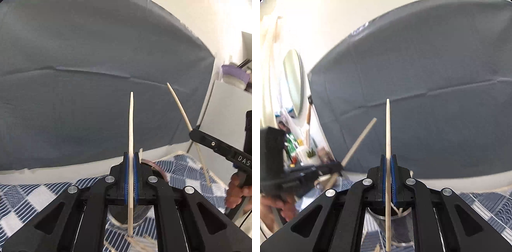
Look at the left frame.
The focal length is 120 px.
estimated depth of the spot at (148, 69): 35 cm
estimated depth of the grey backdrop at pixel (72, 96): 28 cm
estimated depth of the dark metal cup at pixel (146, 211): 20 cm
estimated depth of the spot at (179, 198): 6 cm
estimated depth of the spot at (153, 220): 25 cm
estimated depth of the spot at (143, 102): 41 cm
